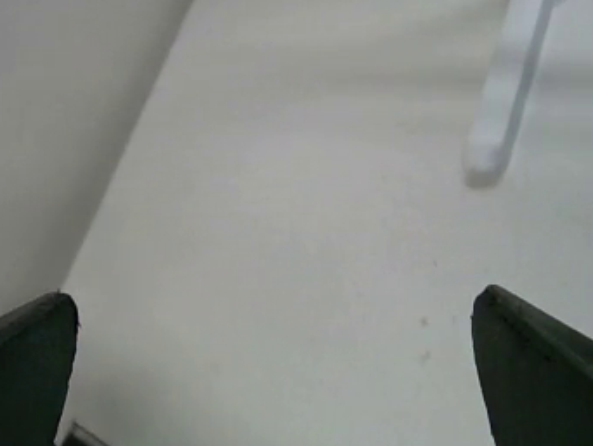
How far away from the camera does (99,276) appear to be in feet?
2.758

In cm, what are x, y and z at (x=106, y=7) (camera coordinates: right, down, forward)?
(-25.6, -29.0, 91.5)

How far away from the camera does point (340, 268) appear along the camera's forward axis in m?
0.596

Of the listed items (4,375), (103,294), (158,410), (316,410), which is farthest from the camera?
(103,294)

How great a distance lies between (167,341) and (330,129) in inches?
10.75

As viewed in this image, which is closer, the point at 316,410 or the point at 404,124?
the point at 316,410

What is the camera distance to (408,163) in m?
0.591

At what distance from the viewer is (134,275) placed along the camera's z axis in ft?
2.608

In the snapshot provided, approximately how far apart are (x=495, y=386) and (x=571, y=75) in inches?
17.55

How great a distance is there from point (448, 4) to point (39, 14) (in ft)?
1.708

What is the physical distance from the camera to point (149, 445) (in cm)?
66.3

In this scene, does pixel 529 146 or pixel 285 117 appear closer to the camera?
pixel 529 146

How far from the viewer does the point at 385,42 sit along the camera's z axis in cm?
67.1

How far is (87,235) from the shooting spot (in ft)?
2.960

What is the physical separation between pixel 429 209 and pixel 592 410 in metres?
0.476

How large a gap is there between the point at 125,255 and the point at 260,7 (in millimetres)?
348

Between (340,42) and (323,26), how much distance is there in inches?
1.67

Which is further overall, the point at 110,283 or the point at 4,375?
the point at 110,283

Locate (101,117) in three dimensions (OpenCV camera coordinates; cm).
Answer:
(-26.9, -14.6, 94.1)

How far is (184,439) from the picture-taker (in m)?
0.636

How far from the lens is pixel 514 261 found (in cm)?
49.0

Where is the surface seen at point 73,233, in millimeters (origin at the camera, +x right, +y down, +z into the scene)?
(-308, 14, 945)

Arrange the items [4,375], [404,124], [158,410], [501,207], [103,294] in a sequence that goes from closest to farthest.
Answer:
1. [4,375]
2. [501,207]
3. [404,124]
4. [158,410]
5. [103,294]
